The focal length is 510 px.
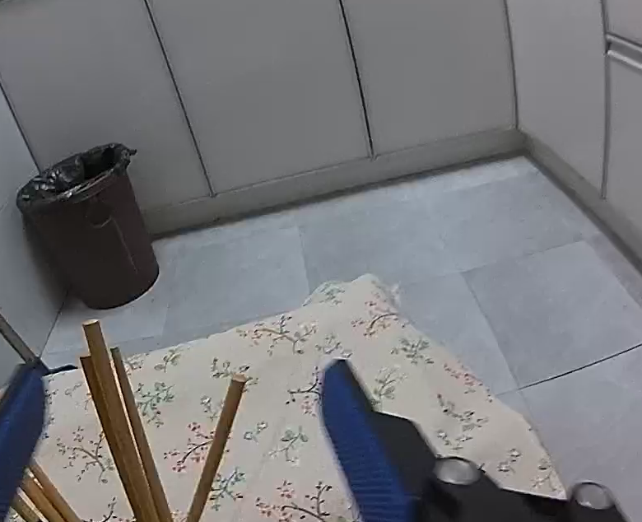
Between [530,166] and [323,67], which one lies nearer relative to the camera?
[323,67]

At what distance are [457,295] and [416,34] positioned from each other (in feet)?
1.93

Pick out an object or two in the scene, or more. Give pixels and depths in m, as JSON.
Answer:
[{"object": "long wooden chopsticks", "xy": [128, 468], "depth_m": 0.221}]

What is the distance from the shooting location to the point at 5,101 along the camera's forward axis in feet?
3.21

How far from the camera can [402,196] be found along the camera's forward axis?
1243 millimetres

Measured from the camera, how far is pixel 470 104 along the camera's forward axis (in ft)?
3.91

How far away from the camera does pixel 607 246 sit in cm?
94.0

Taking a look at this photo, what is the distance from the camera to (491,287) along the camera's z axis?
0.93 m

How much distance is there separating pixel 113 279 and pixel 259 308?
0.33 metres

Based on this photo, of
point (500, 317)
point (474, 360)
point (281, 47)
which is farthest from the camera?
point (281, 47)

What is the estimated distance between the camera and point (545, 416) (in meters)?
0.68

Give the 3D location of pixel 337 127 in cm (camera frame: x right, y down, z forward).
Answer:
(4.8, -31.3, 117.6)

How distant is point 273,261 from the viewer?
112.3cm

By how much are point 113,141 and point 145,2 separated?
34.4cm

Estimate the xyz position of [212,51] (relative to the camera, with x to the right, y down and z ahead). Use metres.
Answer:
(-0.220, -0.459, 1.024)

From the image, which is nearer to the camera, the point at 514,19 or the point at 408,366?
the point at 408,366

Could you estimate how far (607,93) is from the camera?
80.1 centimetres

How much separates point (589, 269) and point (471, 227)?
29.1cm
